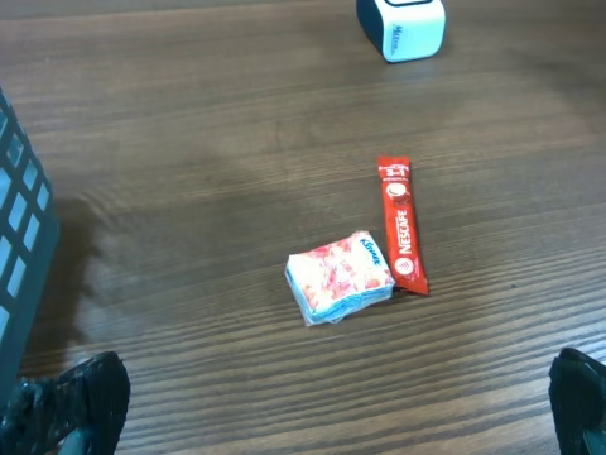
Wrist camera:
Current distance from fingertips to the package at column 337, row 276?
Around 209mm.

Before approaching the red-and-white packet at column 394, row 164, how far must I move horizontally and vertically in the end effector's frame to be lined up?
53mm to the right / 50mm down.

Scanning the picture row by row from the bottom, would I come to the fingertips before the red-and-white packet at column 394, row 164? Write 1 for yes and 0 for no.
1.

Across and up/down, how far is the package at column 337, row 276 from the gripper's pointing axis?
2mm to the left / 93mm down.

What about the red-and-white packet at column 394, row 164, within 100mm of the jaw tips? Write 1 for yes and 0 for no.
0

